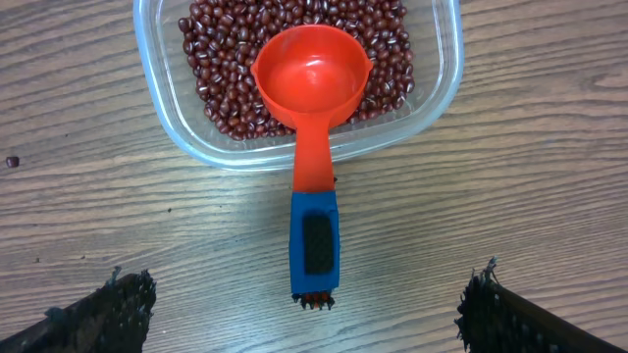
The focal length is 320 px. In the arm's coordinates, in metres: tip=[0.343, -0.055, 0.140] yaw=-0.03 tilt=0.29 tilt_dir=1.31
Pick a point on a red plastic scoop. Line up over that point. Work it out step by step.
Red plastic scoop: at (312, 65)
Spot straight below the gripper: (303, 235)
Error right in the image ≈ 0.007 m
Error up in the image ≈ 0.088 m
Image right, in the arm's axes = (cos(yaw), sin(yaw)) = (cos(-0.03), sin(-0.03)) = (1.000, -0.030)
Image up, in the arm's axes = (-sin(yaw), cos(yaw)) = (0.030, 1.000)
Move = error right × image right + error up × image up = 0.007 × (1.000, -0.030) + 0.088 × (0.030, 1.000) = (0.010, 0.088) m
New position = tip + move = (0.343, -0.055) + (0.010, 0.088) = (0.353, 0.033) m
Distance to move = √(0.010² + 0.088²) = 0.089 m
Lined up before moving (within 0.02 m)? 0.089 ≥ 0.02, so no
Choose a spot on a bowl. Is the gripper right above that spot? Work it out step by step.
Bowl: at (433, 24)
Spot straight below the gripper: (303, 235)
Error right in the image ≈ 0.070 m
Error up in the image ≈ 0.104 m
Image right, in the arm's axes = (cos(yaw), sin(yaw)) = (cos(-0.03), sin(-0.03)) = (1.000, -0.030)
Image up, in the arm's axes = (-sin(yaw), cos(yaw)) = (0.030, 1.000)
Move = error right × image right + error up × image up = 0.070 × (1.000, -0.030) + 0.104 × (0.030, 1.000) = (0.073, 0.102) m
New position = tip + move = (0.343, -0.055) + (0.073, 0.102) = (0.416, 0.047) m
Distance to move = √(0.073² + 0.102²) = 0.125 m
Lined up (within 0.02 m)? 0.125 ≥ 0.02, so no
